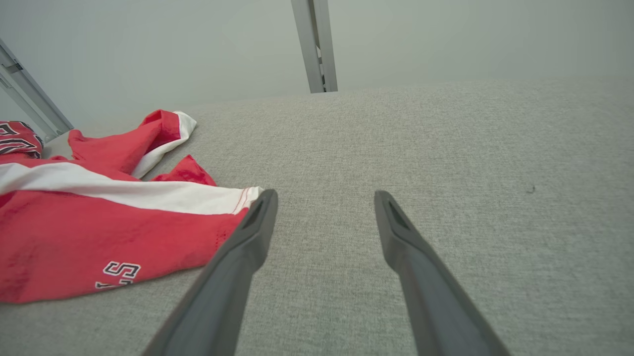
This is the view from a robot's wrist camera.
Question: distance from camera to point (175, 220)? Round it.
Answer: 0.17 meters

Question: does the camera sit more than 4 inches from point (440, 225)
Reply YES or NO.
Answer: YES

